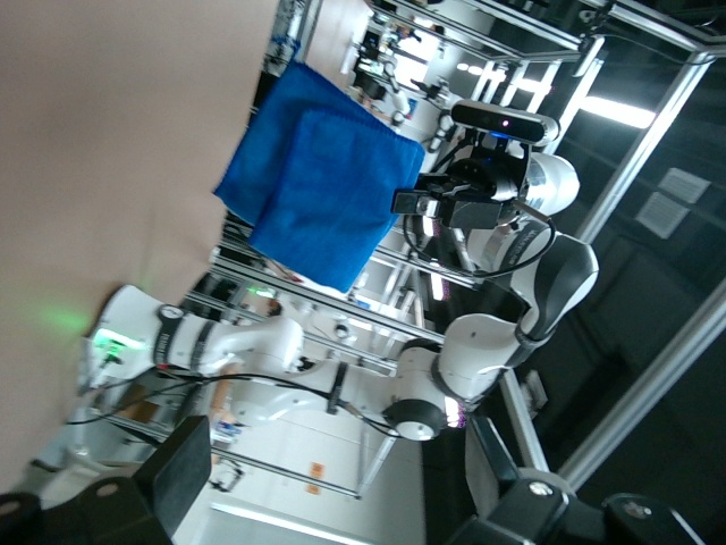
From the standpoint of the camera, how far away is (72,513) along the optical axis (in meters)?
0.104

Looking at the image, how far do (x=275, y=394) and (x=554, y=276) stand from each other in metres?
0.555

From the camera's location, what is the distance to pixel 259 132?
40.9 cm

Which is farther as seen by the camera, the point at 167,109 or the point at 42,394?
the point at 167,109

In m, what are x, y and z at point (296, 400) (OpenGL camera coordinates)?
(-0.136, -0.239, -0.855)

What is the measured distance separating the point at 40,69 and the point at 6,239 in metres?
0.204

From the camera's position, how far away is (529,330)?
0.627 m

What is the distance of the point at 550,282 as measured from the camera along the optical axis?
0.564 metres

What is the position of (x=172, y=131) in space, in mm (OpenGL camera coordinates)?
(-390, 294, -880)

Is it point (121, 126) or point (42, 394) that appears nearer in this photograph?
point (121, 126)

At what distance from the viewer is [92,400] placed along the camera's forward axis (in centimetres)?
101.2

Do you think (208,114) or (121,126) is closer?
(121,126)

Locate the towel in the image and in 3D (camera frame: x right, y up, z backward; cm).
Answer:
(323,193), at (-4.1, 8.0, -42.1)

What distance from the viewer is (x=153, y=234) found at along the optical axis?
3.163 feet

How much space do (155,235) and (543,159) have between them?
82.3 cm

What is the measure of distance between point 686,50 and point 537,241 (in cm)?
107.6

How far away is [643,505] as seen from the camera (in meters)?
0.098

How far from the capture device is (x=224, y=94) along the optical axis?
1.087 metres
